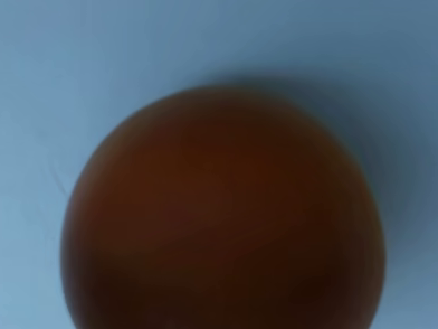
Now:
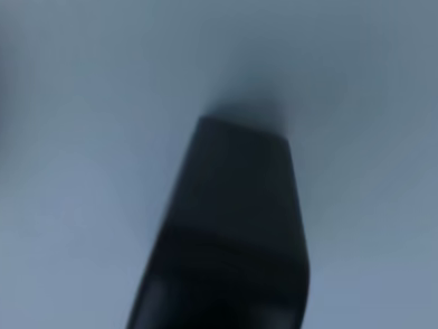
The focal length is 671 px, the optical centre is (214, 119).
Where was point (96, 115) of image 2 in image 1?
out of view
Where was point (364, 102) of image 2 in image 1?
out of view
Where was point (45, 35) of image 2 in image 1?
out of view
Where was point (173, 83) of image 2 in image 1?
out of view
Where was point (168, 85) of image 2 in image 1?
out of view
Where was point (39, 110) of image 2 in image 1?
out of view
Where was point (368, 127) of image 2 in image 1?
out of view
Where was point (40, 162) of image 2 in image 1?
out of view
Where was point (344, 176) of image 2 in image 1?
out of view
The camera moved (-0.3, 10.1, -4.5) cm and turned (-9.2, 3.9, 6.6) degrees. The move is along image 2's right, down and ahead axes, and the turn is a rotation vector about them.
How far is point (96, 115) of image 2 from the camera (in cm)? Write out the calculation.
Match in image 1: out of view, so can't triangulate
Estimated depth ≈ 23.7 cm
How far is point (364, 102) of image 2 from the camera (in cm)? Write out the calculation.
Match in image 1: out of view, so can't triangulate
Estimated depth ≈ 23.4 cm
